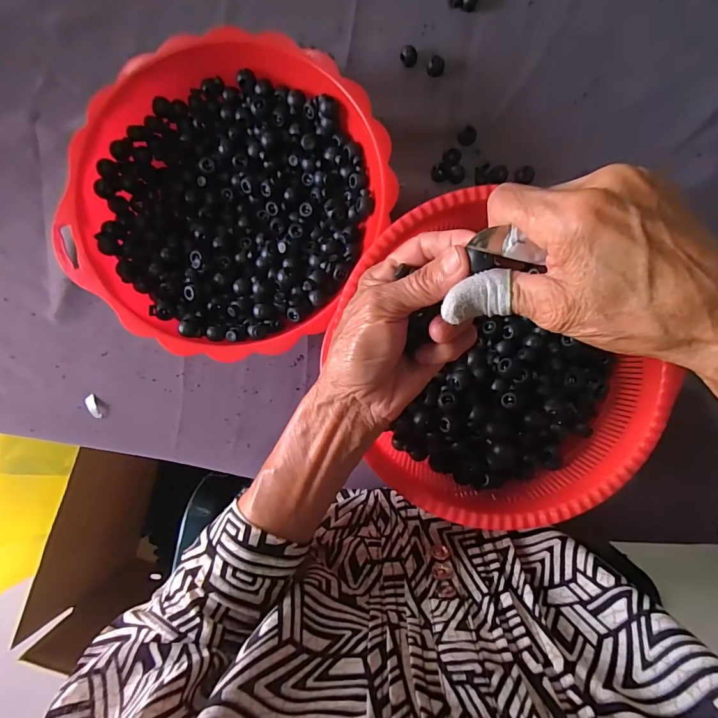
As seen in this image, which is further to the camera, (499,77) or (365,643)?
(499,77)

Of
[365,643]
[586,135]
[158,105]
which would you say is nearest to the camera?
[365,643]

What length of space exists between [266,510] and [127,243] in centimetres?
24.7

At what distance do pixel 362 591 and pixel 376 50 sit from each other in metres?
0.464

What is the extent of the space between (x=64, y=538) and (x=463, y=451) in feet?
2.074

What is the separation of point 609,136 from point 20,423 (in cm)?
60.7

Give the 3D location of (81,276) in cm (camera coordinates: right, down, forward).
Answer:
(-21.3, -6.3, 32.0)

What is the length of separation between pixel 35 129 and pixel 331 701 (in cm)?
51.6

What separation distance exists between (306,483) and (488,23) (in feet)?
1.423

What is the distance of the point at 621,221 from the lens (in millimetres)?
159

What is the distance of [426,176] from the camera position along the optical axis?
0.383m

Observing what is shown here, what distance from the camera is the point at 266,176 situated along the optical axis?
36.2 cm

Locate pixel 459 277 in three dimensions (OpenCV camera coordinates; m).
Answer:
(0.049, -0.039, 0.202)

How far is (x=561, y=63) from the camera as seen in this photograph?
385mm

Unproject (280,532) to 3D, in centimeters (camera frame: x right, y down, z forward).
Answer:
(-4.9, 10.8, 25.9)

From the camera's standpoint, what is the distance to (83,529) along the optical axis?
644mm

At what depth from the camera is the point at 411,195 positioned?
1.249 ft

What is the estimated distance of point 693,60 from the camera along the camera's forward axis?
0.376m

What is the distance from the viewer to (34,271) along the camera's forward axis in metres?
0.390

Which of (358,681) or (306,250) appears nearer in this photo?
(358,681)

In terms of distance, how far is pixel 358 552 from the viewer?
32.9cm

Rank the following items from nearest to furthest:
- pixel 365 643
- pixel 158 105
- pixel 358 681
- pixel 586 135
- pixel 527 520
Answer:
pixel 358 681 → pixel 365 643 → pixel 527 520 → pixel 158 105 → pixel 586 135

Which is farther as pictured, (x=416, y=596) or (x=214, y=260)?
(x=214, y=260)
